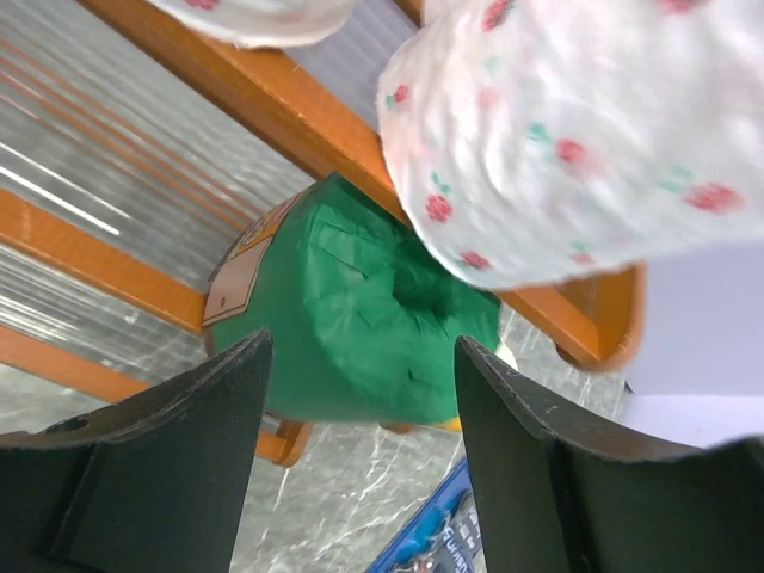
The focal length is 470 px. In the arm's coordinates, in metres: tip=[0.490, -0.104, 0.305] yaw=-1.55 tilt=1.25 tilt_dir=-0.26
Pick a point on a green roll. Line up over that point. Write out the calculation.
Green roll: at (358, 300)
Going straight down, the gripper lands at: (325, 351)
Gap right in the image ~ 0.009 m
Gap up in the image ~ 0.020 m
Image right, in the arm's axes = (cos(yaw), sin(yaw)) = (cos(-1.55), sin(-1.55)) = (0.021, -1.000)
Image up, in the arm's axes = (-sin(yaw), cos(yaw)) = (1.000, 0.021)
Move = gap right * image right + gap up * image up = 0.009 * (0.021, -1.000) + 0.020 * (1.000, 0.021) = (0.020, -0.009) m
Target = tip + move = (0.490, -0.104) + (0.020, -0.009) = (0.510, -0.113) m
Length of the move = sqrt(0.020**2 + (-0.009)**2) = 0.022 m
Lined up before the move (within 0.02 m)? 0.022 >= 0.02, so no
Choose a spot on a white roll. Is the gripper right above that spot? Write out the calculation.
White roll: at (561, 130)
Going straight down, the gripper lands at: (325, 351)
Gap right in the image ~ 0.006 m
Gap up in the image ~ 0.046 m
Image right, in the arm's axes = (cos(yaw), sin(yaw)) = (cos(-1.55), sin(-1.55)) = (0.021, -1.000)
Image up, in the arm's axes = (-sin(yaw), cos(yaw)) = (1.000, 0.021)
Move = gap right * image right + gap up * image up = 0.006 * (0.021, -1.000) + 0.046 * (1.000, 0.021) = (0.046, -0.005) m
Target = tip + move = (0.490, -0.104) + (0.046, -0.005) = (0.536, -0.109) m
Length of the move = sqrt(0.046**2 + (-0.005)**2) = 0.046 m
Lined up (within 0.02 m)? 0.046 >= 0.02, so no
